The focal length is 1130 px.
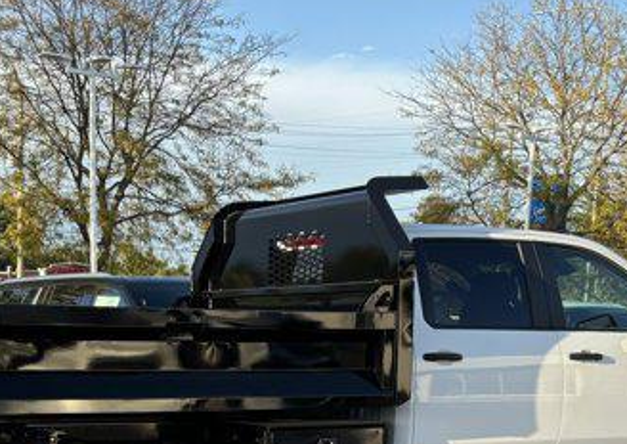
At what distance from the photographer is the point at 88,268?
29.6 metres

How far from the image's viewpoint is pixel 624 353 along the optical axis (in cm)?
706

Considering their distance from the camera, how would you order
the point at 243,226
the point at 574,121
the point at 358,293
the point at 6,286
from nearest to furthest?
1. the point at 358,293
2. the point at 243,226
3. the point at 6,286
4. the point at 574,121

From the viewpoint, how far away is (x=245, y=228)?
7512 mm

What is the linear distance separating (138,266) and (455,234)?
25156 mm

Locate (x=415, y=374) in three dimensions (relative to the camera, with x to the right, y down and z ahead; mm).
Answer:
(557, 827, 6114)

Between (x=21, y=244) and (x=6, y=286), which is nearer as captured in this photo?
(x=6, y=286)

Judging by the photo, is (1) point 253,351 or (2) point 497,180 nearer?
(1) point 253,351

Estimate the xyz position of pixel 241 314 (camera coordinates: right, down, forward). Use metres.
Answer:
(-0.36, 0.47, 5.65)

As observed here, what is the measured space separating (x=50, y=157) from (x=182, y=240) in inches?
167

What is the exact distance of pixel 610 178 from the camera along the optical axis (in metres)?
34.6

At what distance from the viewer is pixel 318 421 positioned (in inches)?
228

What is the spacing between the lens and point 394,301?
6.04 meters

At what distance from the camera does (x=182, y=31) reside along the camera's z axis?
96.5 feet

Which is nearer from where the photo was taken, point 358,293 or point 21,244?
point 358,293

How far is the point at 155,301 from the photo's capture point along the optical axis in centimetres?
1070

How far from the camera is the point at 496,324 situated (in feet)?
21.4

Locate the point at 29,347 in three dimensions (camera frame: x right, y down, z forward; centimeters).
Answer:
(-130, 57, 514)

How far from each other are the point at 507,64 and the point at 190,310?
31.0 metres

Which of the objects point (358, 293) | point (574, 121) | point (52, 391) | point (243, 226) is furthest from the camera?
point (574, 121)

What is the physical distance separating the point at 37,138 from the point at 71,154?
962mm

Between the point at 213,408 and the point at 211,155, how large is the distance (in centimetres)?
2536

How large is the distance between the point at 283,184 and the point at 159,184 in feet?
11.3
